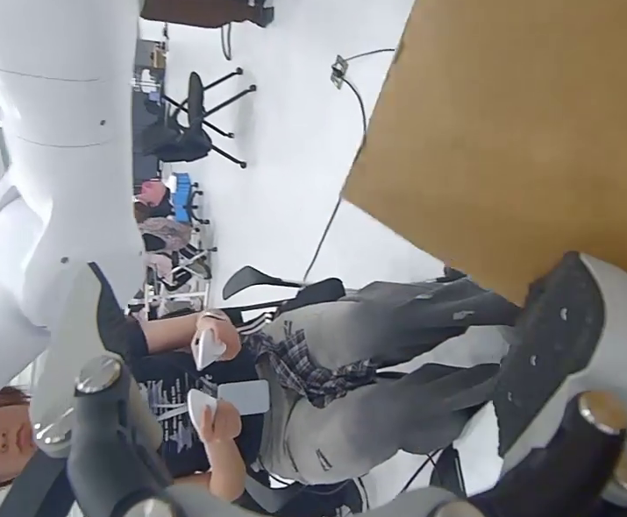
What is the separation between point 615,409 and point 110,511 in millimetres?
83

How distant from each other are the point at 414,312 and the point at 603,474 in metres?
0.74

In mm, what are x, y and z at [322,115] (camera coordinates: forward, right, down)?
(1968, 40, -676)

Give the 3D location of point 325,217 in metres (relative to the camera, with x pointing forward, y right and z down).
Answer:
(1.976, 0.057, -0.186)

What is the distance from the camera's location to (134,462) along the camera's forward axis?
72 mm

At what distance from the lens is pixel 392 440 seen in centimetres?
77.5

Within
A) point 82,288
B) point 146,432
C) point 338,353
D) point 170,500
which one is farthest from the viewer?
point 338,353

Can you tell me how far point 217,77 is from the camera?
3372 mm

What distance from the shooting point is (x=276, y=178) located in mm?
2534

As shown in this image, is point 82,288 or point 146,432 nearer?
point 146,432

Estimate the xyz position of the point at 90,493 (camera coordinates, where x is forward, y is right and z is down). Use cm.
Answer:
(6.7, -3.5, 3.7)

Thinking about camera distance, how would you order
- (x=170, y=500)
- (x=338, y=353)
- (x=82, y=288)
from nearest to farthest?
(x=170, y=500), (x=82, y=288), (x=338, y=353)

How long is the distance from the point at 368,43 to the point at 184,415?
1454mm

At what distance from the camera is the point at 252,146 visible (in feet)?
9.60

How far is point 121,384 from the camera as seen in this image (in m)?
0.09

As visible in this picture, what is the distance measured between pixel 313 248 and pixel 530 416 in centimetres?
201.3

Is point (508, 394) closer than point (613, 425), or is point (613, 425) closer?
point (613, 425)

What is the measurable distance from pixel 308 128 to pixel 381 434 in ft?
5.48

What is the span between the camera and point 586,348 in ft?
0.24

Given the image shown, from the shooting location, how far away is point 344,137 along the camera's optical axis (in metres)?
1.79

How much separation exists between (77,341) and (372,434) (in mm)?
765

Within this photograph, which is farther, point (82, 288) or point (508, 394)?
point (82, 288)

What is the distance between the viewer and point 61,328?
0.324ft
